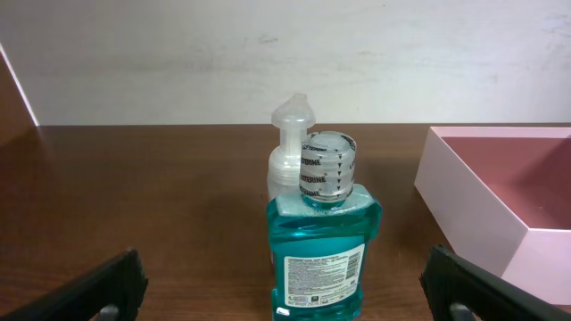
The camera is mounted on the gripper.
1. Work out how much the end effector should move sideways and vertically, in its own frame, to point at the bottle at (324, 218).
right by 23 millimetres; down by 36 millimetres
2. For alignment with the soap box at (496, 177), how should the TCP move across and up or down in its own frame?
right by 303 millimetres; down by 132 millimetres
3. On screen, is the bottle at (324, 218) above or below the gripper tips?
above
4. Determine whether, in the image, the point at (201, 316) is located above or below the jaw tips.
below
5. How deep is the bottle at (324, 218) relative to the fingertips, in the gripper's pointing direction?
71 millimetres
